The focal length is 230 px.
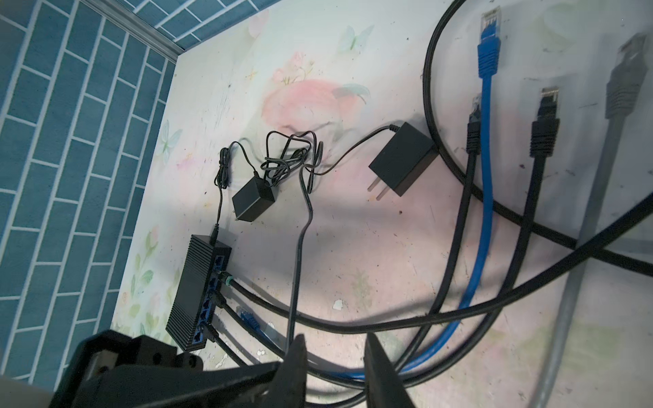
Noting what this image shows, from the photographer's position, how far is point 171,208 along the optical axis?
1.514 feet

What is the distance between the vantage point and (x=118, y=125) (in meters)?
0.545

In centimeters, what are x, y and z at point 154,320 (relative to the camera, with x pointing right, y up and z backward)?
(-33.1, -18.5, -42.5)

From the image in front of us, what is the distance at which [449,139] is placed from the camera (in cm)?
20.4

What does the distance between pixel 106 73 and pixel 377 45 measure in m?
0.629

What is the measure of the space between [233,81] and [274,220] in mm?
280

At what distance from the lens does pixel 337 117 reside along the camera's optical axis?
275 millimetres

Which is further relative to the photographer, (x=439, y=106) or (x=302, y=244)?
(x=302, y=244)

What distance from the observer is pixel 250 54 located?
401 millimetres

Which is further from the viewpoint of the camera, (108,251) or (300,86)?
(108,251)

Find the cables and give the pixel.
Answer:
(327, 327)

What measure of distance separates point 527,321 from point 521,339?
0.012 meters

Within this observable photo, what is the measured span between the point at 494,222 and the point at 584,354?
3.49 inches

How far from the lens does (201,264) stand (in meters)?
0.326

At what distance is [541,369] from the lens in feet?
0.491

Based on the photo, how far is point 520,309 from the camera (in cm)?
16.0

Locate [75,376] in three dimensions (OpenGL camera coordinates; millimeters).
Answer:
(-128, -75, -114)

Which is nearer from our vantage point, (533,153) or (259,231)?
(533,153)

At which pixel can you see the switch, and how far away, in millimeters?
(192, 282), 331 millimeters
